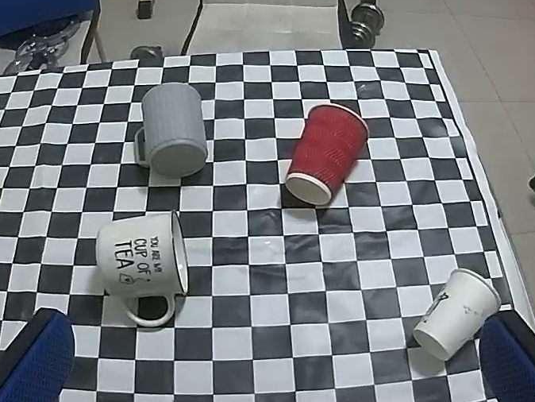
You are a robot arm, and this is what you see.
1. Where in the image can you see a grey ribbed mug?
(174, 129)
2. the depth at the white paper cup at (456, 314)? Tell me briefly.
498 mm from the camera.
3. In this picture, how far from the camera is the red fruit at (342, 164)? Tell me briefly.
I can't find the red fruit in this picture.
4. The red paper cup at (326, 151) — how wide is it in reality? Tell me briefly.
Best guess: 80 mm.
